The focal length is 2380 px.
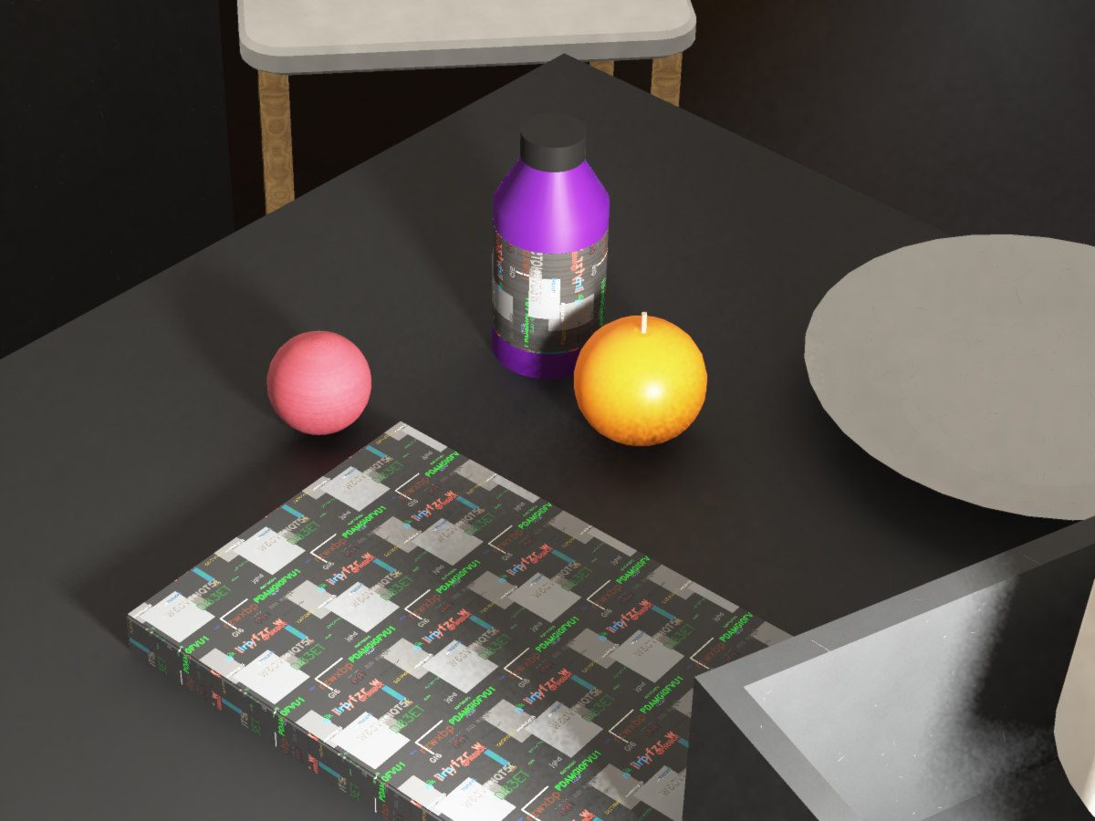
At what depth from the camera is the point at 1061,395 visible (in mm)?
1129

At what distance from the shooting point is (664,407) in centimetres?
106.4

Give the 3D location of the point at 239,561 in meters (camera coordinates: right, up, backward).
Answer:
(-0.129, -0.063, -1.000)

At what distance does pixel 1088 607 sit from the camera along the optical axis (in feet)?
2.664

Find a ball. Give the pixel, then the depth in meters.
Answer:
(318,382), 1.067 meters

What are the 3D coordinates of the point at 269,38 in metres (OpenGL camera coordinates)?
(-0.262, 0.350, -2.241)

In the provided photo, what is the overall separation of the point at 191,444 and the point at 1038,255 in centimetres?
43.2

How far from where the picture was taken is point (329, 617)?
975 millimetres

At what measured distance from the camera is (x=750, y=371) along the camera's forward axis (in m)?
1.144

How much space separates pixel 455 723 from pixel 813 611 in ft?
0.574

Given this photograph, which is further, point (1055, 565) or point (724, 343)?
point (724, 343)

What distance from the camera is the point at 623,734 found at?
36.49 inches

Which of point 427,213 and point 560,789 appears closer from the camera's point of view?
point 560,789

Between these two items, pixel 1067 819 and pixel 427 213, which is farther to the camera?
pixel 427 213

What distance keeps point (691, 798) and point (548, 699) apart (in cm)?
11.2

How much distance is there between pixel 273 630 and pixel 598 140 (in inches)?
17.12

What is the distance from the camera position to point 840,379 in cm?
111.3

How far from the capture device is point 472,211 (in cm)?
124.7
